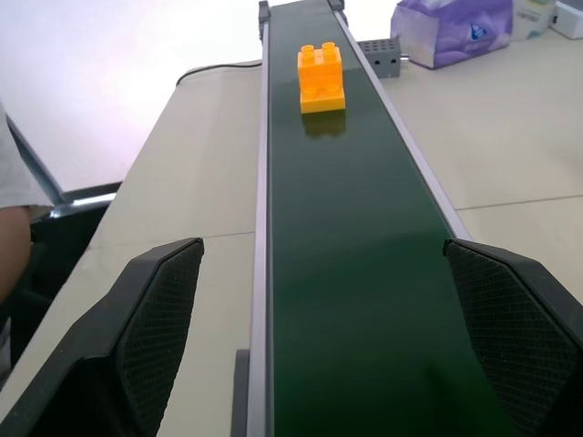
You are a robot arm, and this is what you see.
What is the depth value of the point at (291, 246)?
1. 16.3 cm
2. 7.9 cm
1.
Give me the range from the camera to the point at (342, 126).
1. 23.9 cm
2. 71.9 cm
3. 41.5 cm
1.
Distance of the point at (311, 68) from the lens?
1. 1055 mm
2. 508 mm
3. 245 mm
3.
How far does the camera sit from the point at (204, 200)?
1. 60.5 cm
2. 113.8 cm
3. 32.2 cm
3.
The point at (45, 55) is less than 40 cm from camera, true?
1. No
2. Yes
1.
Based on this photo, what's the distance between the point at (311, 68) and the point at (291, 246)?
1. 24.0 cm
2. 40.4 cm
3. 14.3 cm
3.
